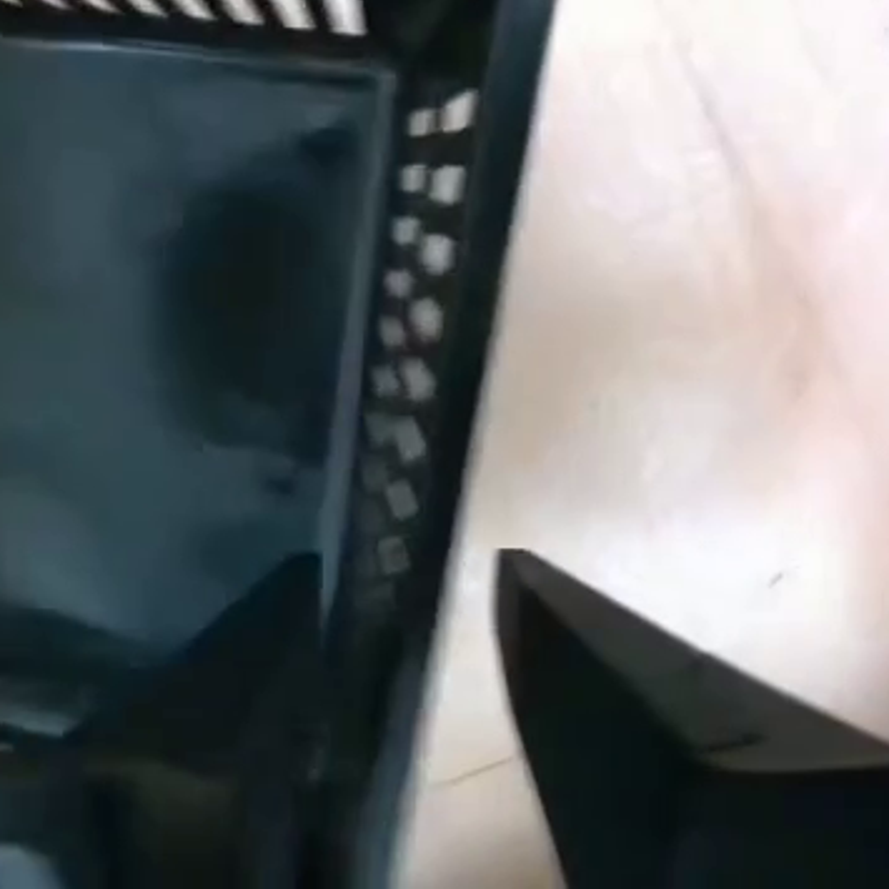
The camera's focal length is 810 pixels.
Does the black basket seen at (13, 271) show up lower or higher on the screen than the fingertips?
In the picture, the black basket seen at (13, 271) appears higher than the fingertips.
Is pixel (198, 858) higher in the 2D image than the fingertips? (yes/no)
No.
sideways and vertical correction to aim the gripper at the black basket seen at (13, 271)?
Shift it 60 millimetres left and 36 millimetres up.
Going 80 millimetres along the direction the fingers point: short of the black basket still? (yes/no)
No.
